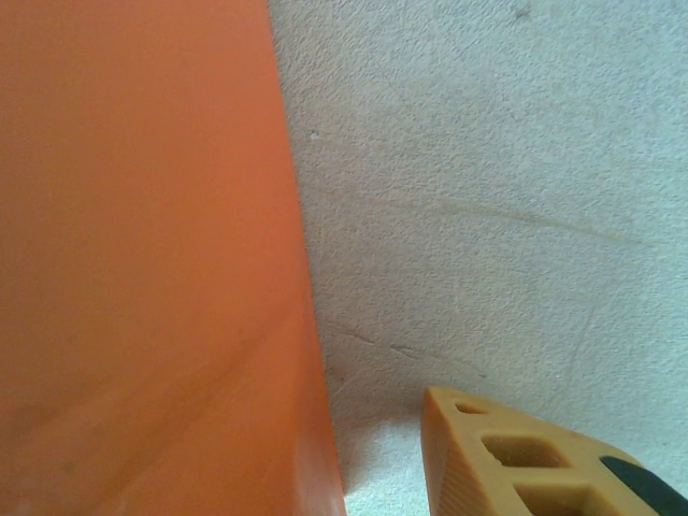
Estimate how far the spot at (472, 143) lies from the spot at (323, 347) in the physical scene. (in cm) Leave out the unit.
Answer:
5.3
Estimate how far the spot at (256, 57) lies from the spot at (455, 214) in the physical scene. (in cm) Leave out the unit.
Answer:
4.9
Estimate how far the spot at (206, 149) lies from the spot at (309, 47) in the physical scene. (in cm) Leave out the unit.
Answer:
2.7
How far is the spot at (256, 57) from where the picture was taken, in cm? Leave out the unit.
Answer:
8.1
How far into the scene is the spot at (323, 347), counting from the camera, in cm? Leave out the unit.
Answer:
9.5
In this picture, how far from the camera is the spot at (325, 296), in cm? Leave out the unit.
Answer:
9.2
